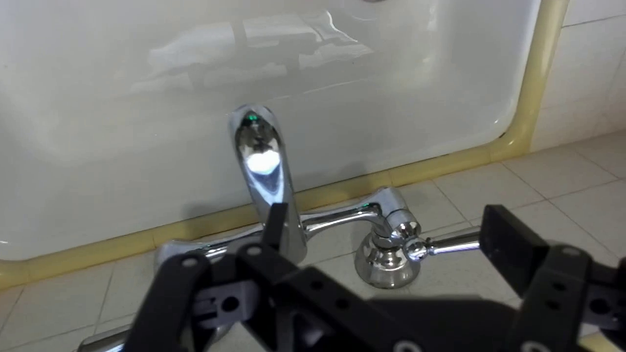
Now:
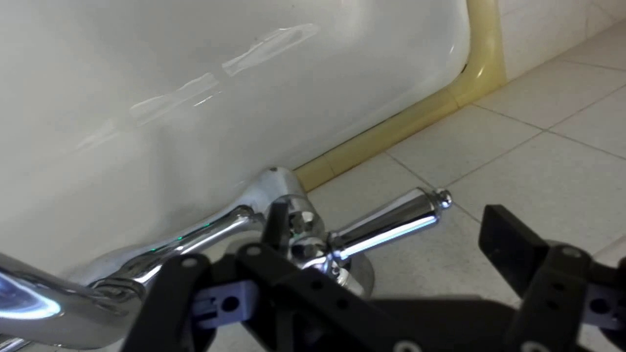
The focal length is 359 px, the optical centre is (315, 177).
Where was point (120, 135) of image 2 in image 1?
[230, 108]
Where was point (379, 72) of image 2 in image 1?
[439, 117]
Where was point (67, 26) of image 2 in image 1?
[224, 19]
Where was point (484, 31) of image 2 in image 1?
[525, 115]
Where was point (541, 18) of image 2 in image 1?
[566, 117]
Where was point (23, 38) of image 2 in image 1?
[190, 20]
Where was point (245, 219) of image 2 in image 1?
[371, 213]
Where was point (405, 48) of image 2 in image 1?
[463, 105]
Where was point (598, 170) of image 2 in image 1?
[572, 237]
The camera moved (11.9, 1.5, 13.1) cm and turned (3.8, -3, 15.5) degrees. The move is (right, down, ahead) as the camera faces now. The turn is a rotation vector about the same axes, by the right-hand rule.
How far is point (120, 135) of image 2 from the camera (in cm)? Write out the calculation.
Match in image 1: (230, 108)
Lens distortion: small
With the camera's turn undone = (230, 108) rotated by (-3.8, 3, -15.5) degrees = (238, 155)
Shift in x = 238 − 120 = 118 px
Pixels from centre = 238 − 315 = -77 px
Depth = (focal length × move right − pixels from centre × move ahead) / shift = (359 × 11.9 − (-77) × 13.1) / 118 = (4272.1 − (-1008.7)) / 118 = 5280.8 / 118 = 44.8 cm
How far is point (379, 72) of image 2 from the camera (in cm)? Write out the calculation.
Match in image 1: (439, 117)
Lens distortion: small
With the camera's turn undone = (439, 117) rotated by (-3.8, 3, -15.5) degrees = (441, 107)
Shift in x = 441 − 379 = 62 px
Pixels from centre = 441 − 315 = 126 px
Depth = (focal length × move right − pixels from centre × move ahead) / shift = (359 × 11.9 − 126 × 13.1) / 62 = (4272.1 − 1650.6) / 62 = 2621.5 / 62 = 42.3 cm
